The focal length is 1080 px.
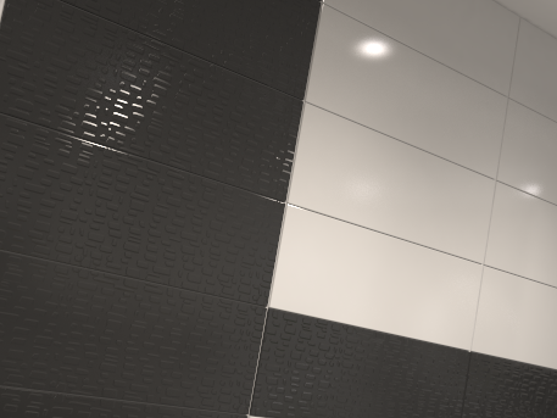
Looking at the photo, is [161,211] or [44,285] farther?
[161,211]

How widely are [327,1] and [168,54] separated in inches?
22.4

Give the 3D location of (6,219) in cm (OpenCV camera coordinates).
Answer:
(-57, 2, 230)

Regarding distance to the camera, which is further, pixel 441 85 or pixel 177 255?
pixel 441 85

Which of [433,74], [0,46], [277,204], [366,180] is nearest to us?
[0,46]

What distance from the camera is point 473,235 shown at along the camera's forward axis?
3.42 meters

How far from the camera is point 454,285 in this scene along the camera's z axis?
3.35m

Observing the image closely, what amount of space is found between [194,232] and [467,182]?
1.10 metres

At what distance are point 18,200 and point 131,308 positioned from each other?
385 millimetres

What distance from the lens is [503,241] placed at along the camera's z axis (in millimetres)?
3528

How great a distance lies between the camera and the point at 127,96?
2506 millimetres

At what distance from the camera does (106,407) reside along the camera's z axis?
2.49 meters

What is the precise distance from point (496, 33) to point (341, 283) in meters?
1.05

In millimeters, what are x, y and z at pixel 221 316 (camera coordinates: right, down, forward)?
(-143, 269, 2712)

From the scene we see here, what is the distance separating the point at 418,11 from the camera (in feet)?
10.5

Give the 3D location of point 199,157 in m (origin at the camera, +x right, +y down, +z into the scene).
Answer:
(-0.19, -0.13, 2.65)

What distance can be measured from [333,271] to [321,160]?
31 cm

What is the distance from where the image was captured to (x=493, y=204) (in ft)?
11.4

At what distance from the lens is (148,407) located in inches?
101

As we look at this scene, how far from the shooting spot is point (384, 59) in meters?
3.11

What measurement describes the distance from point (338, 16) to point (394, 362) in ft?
3.33

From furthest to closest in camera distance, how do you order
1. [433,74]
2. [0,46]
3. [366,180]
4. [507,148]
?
[507,148], [433,74], [366,180], [0,46]

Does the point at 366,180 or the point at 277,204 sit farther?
the point at 366,180
